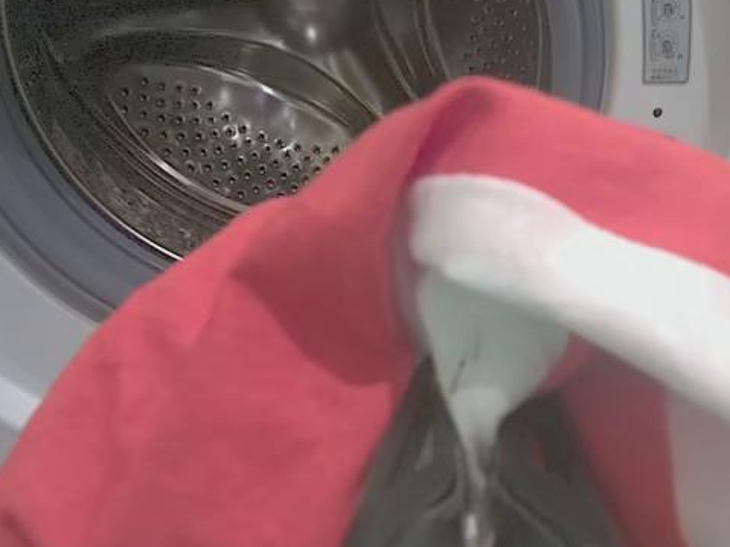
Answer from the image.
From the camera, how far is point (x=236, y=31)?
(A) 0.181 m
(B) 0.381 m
B
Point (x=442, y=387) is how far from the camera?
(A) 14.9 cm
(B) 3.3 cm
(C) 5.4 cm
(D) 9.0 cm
D
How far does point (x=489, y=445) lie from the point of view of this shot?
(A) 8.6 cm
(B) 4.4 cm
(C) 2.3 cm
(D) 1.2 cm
A
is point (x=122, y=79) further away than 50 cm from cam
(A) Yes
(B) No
B
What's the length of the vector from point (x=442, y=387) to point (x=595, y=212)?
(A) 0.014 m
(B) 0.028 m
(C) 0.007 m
B
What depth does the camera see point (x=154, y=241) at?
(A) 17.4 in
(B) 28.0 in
A
